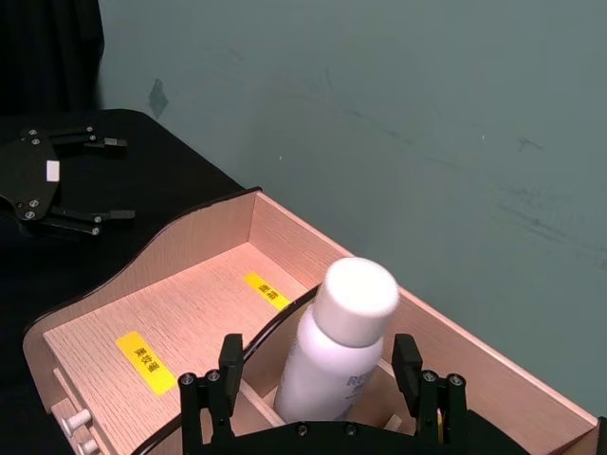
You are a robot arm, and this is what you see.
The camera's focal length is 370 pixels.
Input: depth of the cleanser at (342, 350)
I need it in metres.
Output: about 0.169 m
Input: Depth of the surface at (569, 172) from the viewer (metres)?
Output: about 0.302 m
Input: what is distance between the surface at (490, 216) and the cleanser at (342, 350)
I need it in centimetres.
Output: about 25.6 cm
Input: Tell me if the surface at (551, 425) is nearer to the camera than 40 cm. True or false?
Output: true
